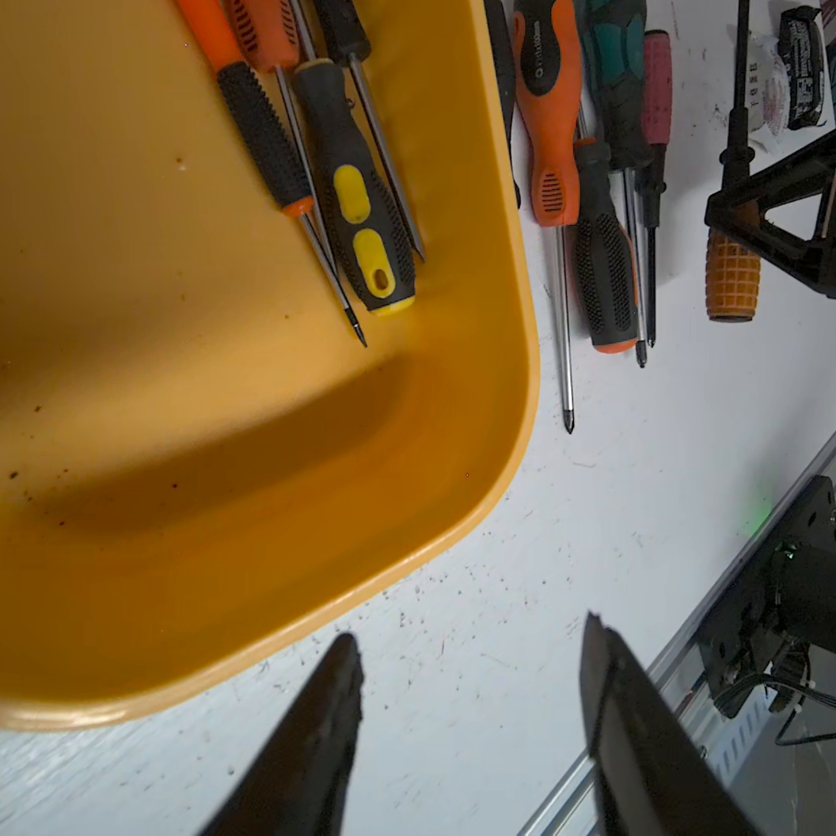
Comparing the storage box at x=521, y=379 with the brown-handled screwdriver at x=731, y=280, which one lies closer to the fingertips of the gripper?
The storage box.

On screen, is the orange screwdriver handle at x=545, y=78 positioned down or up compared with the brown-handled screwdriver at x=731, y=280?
Up.

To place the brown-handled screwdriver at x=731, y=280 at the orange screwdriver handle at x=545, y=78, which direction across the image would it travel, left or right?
Left.

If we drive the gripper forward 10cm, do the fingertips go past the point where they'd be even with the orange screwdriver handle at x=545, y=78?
No.

